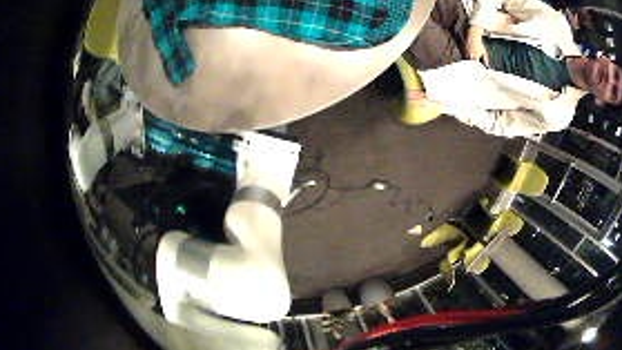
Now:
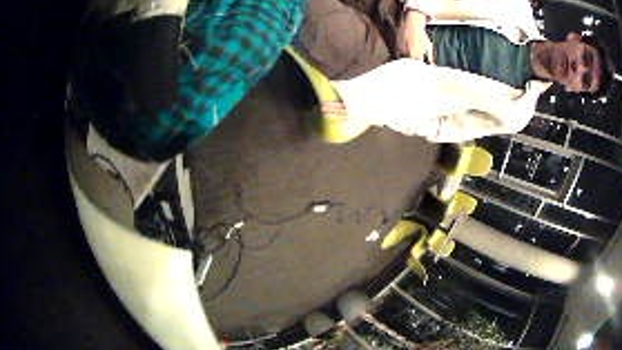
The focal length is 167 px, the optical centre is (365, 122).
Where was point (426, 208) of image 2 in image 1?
[473, 218]
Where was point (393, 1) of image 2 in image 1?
[464, 21]
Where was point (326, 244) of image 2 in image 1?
[374, 223]
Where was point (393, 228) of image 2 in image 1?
[436, 228]
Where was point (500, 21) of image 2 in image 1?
[540, 39]
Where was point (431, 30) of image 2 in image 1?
[487, 41]
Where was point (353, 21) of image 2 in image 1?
[439, 33]
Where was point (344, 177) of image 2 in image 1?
[406, 163]
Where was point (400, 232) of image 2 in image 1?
[441, 235]
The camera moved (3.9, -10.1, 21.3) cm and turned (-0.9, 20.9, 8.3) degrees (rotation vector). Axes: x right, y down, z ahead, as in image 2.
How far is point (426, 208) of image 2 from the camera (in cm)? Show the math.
Match in image 1: (473, 218)
Lens distortion: too large to triangulate
Depth: about 260.6 cm
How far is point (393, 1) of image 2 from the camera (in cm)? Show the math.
Match in image 1: (464, 21)
Lens distortion: too large to triangulate
Depth: about 42.2 cm
